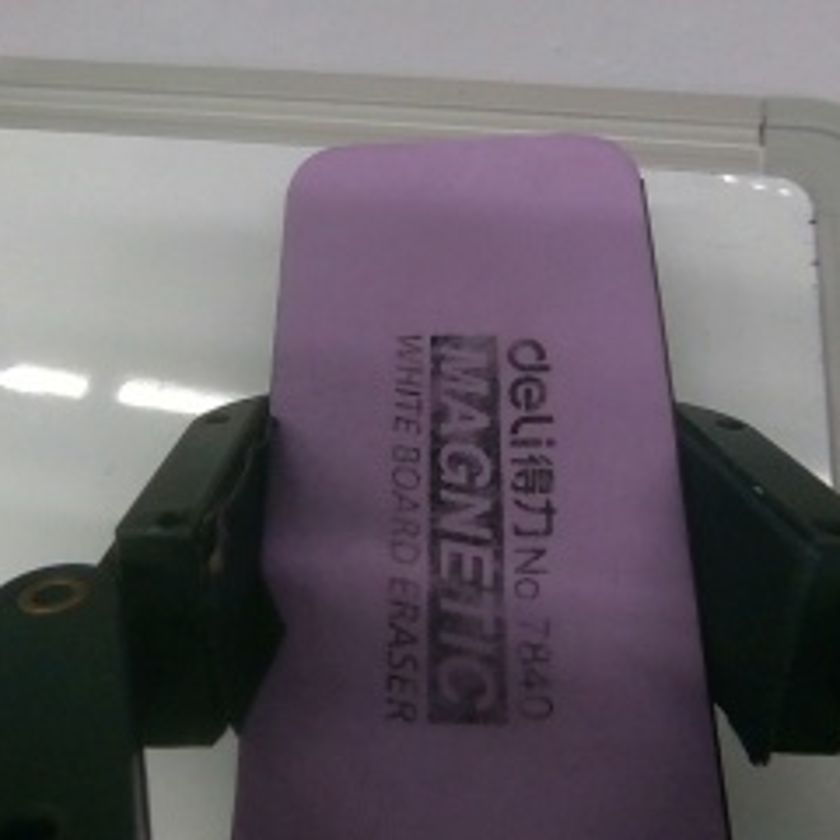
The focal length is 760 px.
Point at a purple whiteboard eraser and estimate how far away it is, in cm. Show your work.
Position in the image: (484, 708)
Opposite edges: (271, 488), (677, 488)
Size in pixels = 677 - 271 = 406 px
Real size ~ 4.4 cm
Depth = focal length * real size / size in pixels = 760 * 4.4 / 406 = 8.2 cm
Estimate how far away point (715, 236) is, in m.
0.133
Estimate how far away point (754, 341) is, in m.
0.126
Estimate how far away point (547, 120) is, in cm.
14.5
